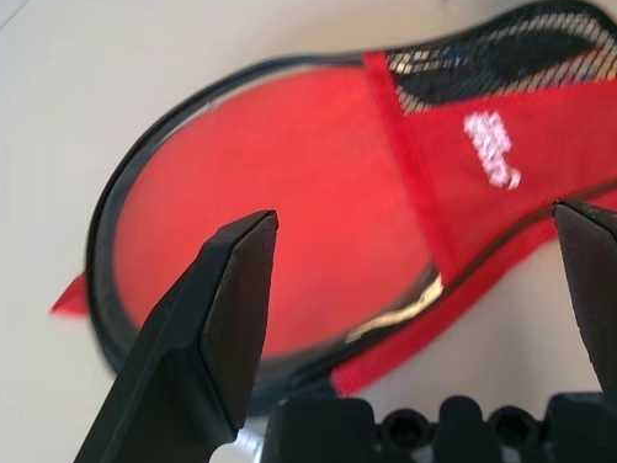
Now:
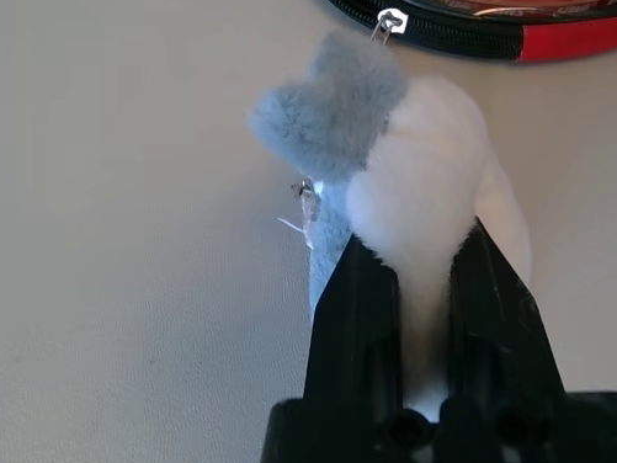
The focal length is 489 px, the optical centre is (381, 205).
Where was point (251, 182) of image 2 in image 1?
out of view
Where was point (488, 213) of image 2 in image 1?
out of view
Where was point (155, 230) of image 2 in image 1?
out of view
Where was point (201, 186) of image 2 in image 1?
out of view
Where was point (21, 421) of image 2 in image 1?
out of view
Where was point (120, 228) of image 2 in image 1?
out of view
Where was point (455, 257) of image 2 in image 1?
out of view
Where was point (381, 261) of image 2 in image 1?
out of view
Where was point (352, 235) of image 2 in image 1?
out of view
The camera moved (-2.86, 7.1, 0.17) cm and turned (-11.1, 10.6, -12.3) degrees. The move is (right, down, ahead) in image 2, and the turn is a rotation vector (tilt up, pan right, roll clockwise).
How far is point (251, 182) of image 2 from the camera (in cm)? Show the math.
Match in image 1: out of view, so can't triangulate
Estimated depth ≈ 17.3 cm
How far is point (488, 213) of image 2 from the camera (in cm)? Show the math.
Match in image 1: out of view, so can't triangulate
Estimated depth ≈ 11.8 cm
